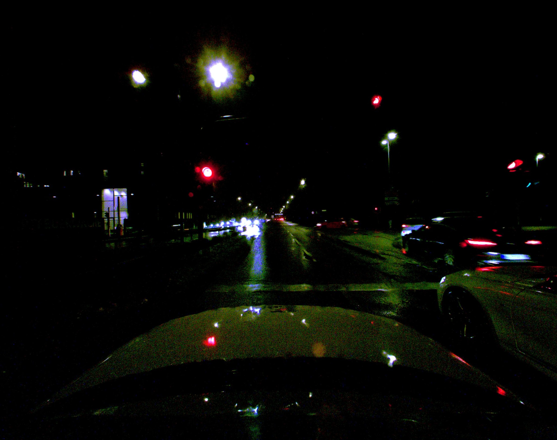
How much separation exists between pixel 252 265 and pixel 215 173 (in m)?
3.83

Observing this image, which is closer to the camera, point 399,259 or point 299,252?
point 399,259

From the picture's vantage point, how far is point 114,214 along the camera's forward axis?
2796 centimetres

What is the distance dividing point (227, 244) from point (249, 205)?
3066 cm

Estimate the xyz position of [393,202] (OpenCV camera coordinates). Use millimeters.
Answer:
(12933, -1895, 25801)

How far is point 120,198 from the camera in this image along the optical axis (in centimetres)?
2834

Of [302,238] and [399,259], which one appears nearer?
[399,259]

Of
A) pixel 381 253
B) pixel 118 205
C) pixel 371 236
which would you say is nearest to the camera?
pixel 381 253

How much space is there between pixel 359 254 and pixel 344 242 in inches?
169

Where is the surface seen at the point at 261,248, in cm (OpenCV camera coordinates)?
(-87, 149, 1202)

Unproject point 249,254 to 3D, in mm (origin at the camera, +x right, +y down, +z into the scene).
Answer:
(-1282, 1519, 10268)

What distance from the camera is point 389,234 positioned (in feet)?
63.0

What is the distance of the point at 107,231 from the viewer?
26773 mm

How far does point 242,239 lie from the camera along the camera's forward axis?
48.3 ft

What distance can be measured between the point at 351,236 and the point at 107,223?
33.8m

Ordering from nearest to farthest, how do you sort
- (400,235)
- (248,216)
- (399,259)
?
(399,259) < (400,235) < (248,216)

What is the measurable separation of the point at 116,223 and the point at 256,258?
34.7 m

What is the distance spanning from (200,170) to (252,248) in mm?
4835

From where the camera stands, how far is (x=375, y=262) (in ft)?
26.1

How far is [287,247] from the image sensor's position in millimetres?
12290

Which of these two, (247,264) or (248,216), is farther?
(248,216)

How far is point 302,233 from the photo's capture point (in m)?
21.6

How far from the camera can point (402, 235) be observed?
1555 centimetres
